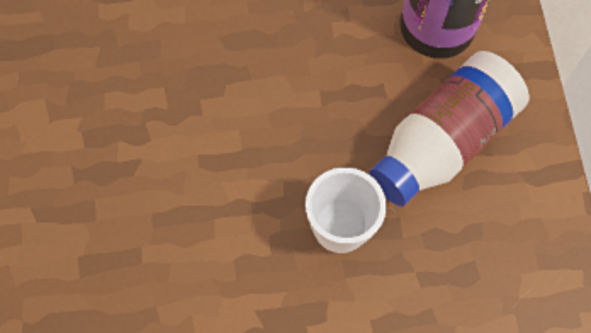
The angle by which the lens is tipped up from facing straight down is 22 deg.
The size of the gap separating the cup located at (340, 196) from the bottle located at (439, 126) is 0.9 cm.
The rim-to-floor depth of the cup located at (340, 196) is 3.6 cm.
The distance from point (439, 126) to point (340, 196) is 7.4 cm.
